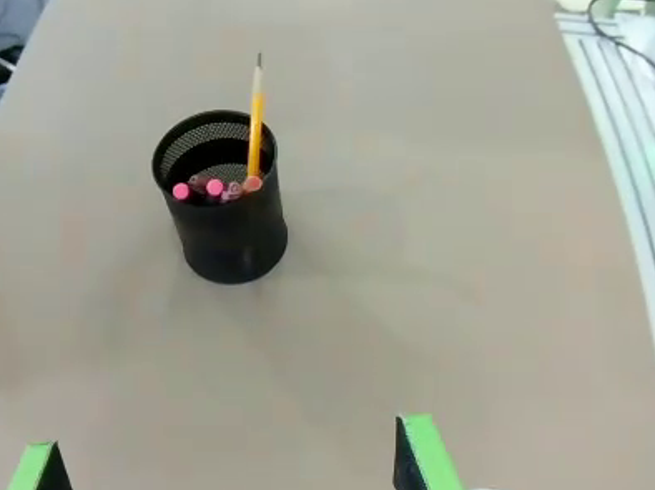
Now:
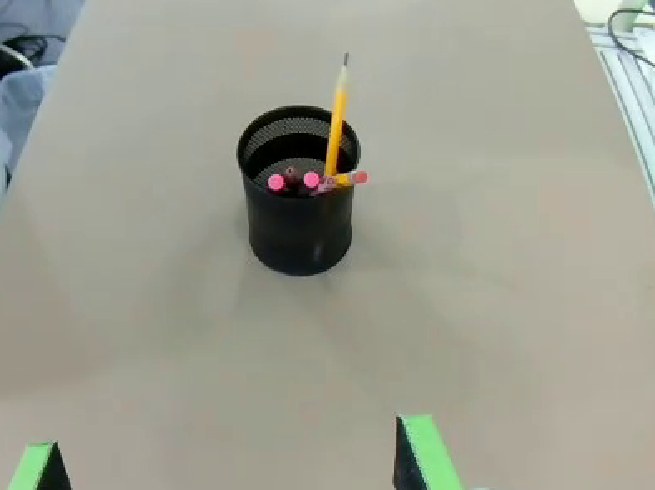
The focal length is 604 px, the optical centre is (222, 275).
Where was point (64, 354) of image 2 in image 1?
[2, 367]
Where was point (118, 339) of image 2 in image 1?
[53, 352]
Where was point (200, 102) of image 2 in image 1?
[145, 110]
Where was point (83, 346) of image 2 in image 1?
[21, 358]
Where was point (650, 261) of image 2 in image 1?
[615, 259]
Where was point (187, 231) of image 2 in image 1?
[124, 242]
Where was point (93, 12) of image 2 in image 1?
[49, 23]
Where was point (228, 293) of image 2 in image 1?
[161, 303]
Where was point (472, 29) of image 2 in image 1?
[430, 21]
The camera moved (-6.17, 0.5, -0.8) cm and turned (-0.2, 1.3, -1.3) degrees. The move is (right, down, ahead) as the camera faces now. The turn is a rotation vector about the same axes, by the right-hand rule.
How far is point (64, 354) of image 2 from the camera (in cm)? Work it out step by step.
Same point in image 1: (2, 367)
Lens distortion: too large to triangulate
Depth by eye ≈ 45.2 cm
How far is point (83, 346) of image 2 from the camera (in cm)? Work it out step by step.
Same point in image 1: (21, 358)
Lens distortion: too large to triangulate
Depth by eye ≈ 45.3 cm
